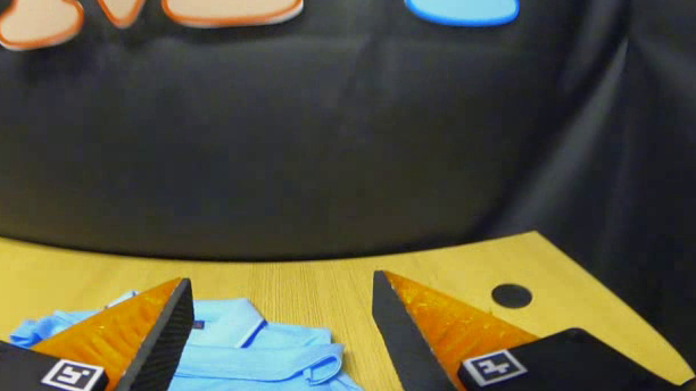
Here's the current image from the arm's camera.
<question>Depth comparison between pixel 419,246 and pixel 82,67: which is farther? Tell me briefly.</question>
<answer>Probably pixel 419,246.</answer>
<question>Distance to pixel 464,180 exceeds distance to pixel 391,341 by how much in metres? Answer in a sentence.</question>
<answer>It's 0.358 meters farther away.</answer>
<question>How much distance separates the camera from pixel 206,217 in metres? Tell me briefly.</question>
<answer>Somewhere near 0.414 meters.</answer>
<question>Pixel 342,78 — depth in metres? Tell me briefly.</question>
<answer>About 0.371 meters from the camera.</answer>
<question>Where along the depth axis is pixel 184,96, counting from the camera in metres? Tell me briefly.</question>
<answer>Around 0.334 meters.</answer>
